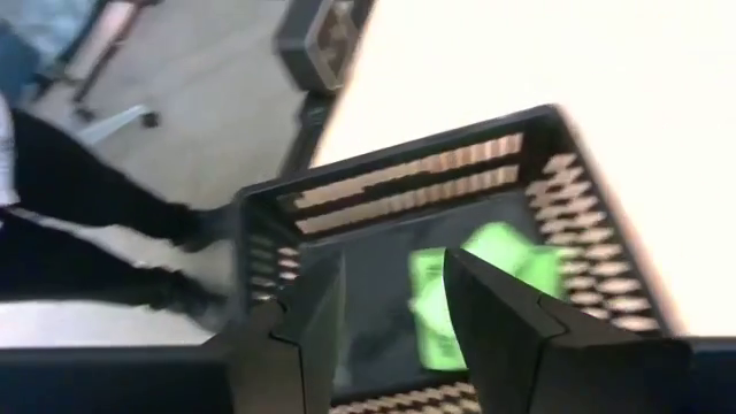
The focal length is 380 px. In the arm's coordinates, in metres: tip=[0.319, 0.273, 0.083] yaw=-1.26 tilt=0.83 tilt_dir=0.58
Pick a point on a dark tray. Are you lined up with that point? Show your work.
Dark tray: pixel (399, 200)
Where the gripper would land if it went straight down: (433, 307)
Gap right in the picture: about -0.014 m
Gap up in the picture: about 0.055 m
Picture right, in the arm's axes = (cos(yaw), sin(yaw)) = (cos(-1.26), sin(-1.26)) = (0.306, -0.952)
Picture up, in the arm's axes = (-sin(yaw), cos(yaw)) = (0.952, 0.306)
Move = gap right * picture right + gap up * picture up = -0.014 * (0.306, -0.952) + 0.055 * (0.952, 0.306) = (0.048, 0.030) m
Goal = tip + move = (0.319, 0.273) + (0.048, 0.030) = (0.367, 0.303) m
Distance to move = sqrt(0.048^2 + 0.030^2) = 0.057 m
Lined up (within 0.02 m)? 0.057 >= 0.02, so no
